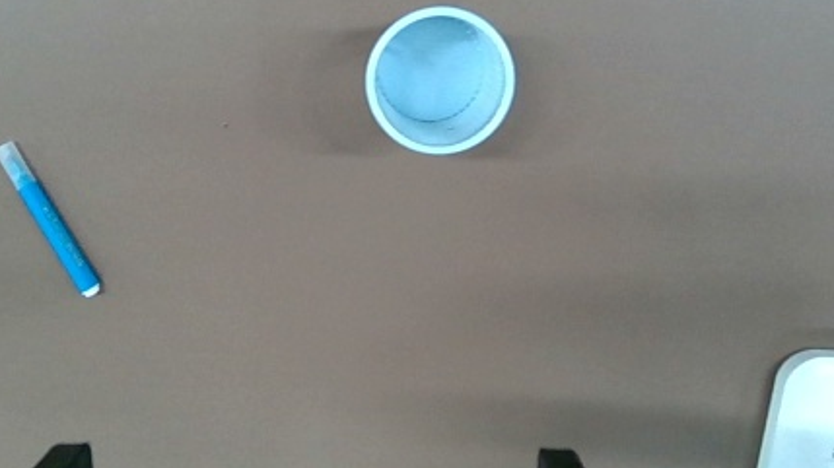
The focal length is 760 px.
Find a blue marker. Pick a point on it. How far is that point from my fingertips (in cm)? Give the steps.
Where the fingertips would meet: at (324, 466), depth ≈ 16.4 cm
Blue marker: at (47, 220), depth ≈ 57.3 cm
Forward = object depth − fingertip depth = 57.3 − 16.4 = 40.9 cm
Right of the fingertips ≈ -23.8 cm
Down from the fingertips ≈ -3.9 cm
Total distance = √(forward² + right² + down²) = √(40.9² + (-23.8)² + (-3.9)²) = 47.5 cm
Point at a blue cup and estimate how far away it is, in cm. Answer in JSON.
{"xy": [438, 76], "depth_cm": 54.9}
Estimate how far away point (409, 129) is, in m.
0.540
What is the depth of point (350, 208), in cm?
57.7
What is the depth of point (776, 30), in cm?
54.5
